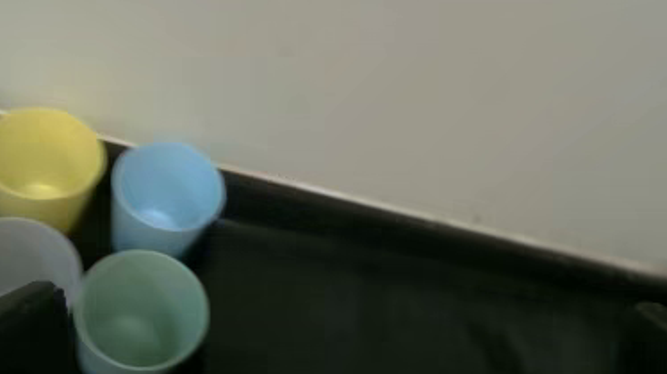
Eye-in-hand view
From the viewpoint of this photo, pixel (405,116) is 43.9 cm away.
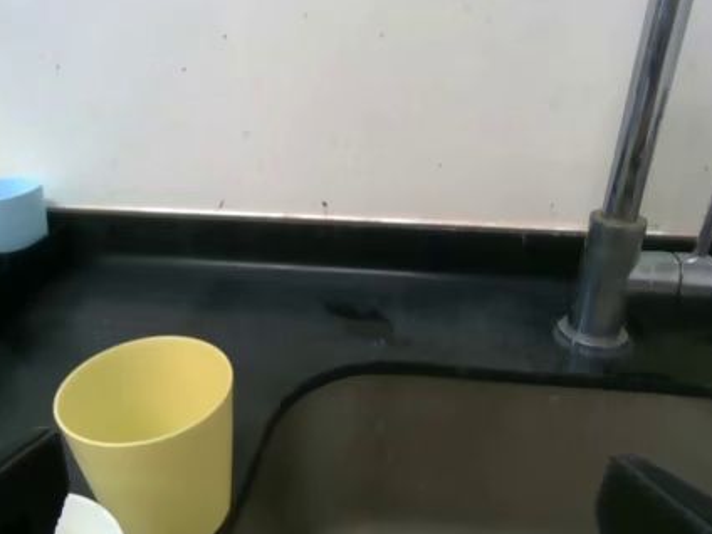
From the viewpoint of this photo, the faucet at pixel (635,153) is 37.4 cm away.
